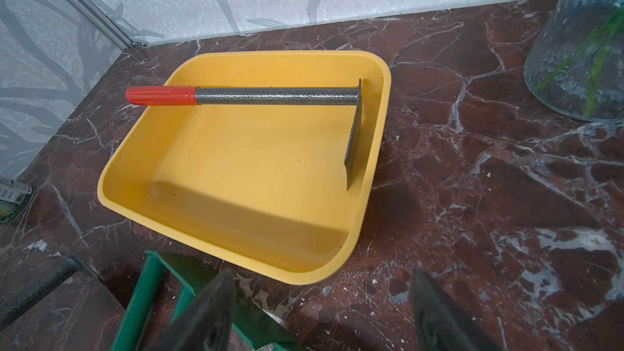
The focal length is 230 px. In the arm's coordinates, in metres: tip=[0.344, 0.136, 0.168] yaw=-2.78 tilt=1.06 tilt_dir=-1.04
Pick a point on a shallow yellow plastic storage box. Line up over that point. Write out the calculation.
Shallow yellow plastic storage box: pixel (231, 177)
Where the gripper would land: (368, 296)
Error right in the picture ≈ -0.183 m
Error up in the picture ≈ 0.136 m
Picture right, in the arm's axes = (cos(yaw), sin(yaw)) = (cos(-2.78), sin(-2.78)) = (-0.935, -0.354)
Picture up, in the arm's axes = (-sin(yaw), cos(yaw)) = (0.354, -0.935)
Move = error right · picture right + error up · picture up = -0.183 · (-0.935, -0.354) + 0.136 · (0.354, -0.935) = (0.219, -0.062) m
New position = tip + move = (0.344, 0.136) + (0.219, -0.062) = (0.563, 0.074) m
Length of the move = √(0.219² + (-0.062)²) = 0.228 m
Already lined up (within 0.02 m)? 0.228 ≥ 0.02, so no
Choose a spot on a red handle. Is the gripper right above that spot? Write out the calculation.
Red handle: pixel (140, 95)
Where the gripper would land: (368, 296)
Error right in the picture ≈ -0.289 m
Error up in the picture ≈ 0.226 m
Picture right, in the arm's axes = (cos(yaw), sin(yaw)) = (cos(-2.78), sin(-2.78)) = (-0.935, -0.354)
Picture up, in the arm's axes = (-sin(yaw), cos(yaw)) = (0.354, -0.935)
Move = error right · picture right + error up · picture up = -0.289 · (-0.935, -0.354) + 0.226 · (0.354, -0.935) = (0.350, -0.109) m
New position = tip + move = (0.344, 0.136) + (0.350, -0.109) = (0.694, 0.027) m
Length of the move = √(0.350² + (-0.109)²) = 0.367 m
Lined up (within 0.02 m)? 0.367 ≥ 0.02, so no
